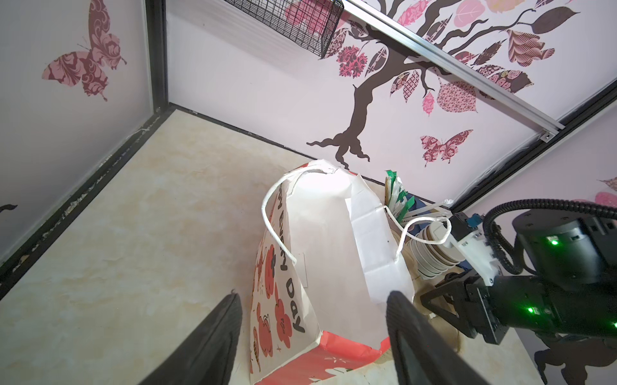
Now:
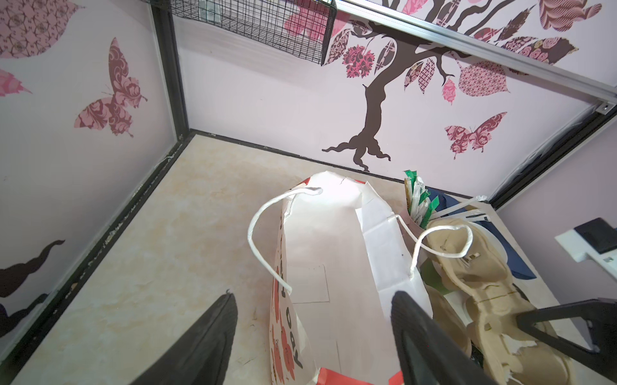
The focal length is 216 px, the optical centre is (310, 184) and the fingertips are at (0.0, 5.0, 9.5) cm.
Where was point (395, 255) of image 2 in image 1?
[381, 241]
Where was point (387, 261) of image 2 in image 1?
[373, 246]
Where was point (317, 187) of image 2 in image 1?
[320, 170]
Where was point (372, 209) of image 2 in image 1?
[361, 199]
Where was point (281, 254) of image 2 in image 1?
[281, 231]
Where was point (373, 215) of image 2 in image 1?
[362, 205]
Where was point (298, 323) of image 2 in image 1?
[302, 292]
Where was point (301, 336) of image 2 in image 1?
[305, 304]
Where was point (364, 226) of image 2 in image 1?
[353, 214]
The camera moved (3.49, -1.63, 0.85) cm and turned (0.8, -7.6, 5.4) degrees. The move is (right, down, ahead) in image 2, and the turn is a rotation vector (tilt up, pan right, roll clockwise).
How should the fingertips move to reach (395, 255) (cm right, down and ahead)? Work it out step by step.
Same point in image 1: (381, 241)
Lens distortion: small
Without the rotation = (381, 241) rotated by (-0.8, 7.6, -5.4) degrees = (420, 239)
Shift in x = 420 - 395 = 25 px
Pixels from centre = 420 - 310 = 110 px
Depth = (focal length * move right - pixels from centre * move ahead) / shift = (216 * 3.49 - 110 * 0.85) / 25 = (753.84 - 93.5) / 25 = 660.34 / 25 = 26.4 cm
Right of the camera: about 10.3 cm
Down from the camera: about 8.1 cm
Offset = (right, down, depth) - fingertips = (10.3, 8.1, 26.4) - (0.0, 5.0, 9.5) = (10.3, 3.1, 16.9) cm
Between the fingers? no
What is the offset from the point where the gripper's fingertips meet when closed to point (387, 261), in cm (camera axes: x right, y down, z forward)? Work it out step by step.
Same point in image 1: (373, 246)
Lens distortion: small
Without the rotation = (373, 246) rotated by (-0.8, 7.6, -5.4) degrees = (412, 245)
Shift in x = 412 - 387 = 25 px
Pixels from centre = 412 - 310 = 102 px
Depth = (focal length * move right - pixels from centre * move ahead) / shift = (216 * 3.49 - 102 * 0.85) / 25 = (753.84 - 86.7) / 25 = 667.14 / 25 = 26.7 cm
Right of the camera: about 9.5 cm
Down from the camera: about 8.9 cm
Offset = (right, down, depth) - fingertips = (9.5, 8.9, 26.7) - (0.0, 5.0, 9.5) = (9.5, 3.9, 17.2) cm
Between the fingers? no
